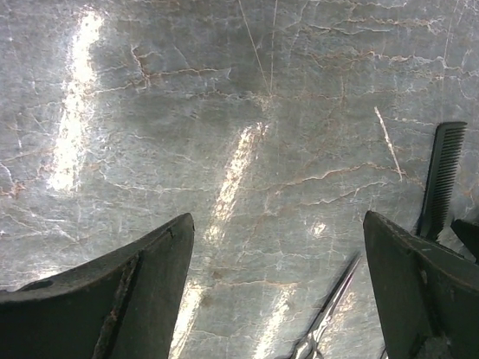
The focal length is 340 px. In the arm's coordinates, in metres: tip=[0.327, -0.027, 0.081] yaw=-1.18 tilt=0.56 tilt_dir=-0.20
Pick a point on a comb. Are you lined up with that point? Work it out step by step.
Comb: pixel (449, 134)
Where the gripper would land: (240, 163)
Error right in the picture ≈ 0.164 m
Error up in the picture ≈ 0.002 m
Picture right, in the arm's axes = (cos(yaw), sin(yaw)) = (cos(-1.18), sin(-1.18)) = (0.381, -0.925)
Picture up, in the arm's axes = (-sin(yaw), cos(yaw)) = (0.925, 0.381)
Move = error right × picture right + error up × picture up = 0.164 × (0.381, -0.925) + 0.002 × (0.925, 0.381) = (0.064, -0.151) m
Target = tip + move = (0.327, -0.027) + (0.064, -0.151) = (0.391, -0.178) m
Length of the move = √(0.064² + (-0.151)²) = 0.164 m
Lined up (within 0.02 m)? 0.164 ≥ 0.02, so no
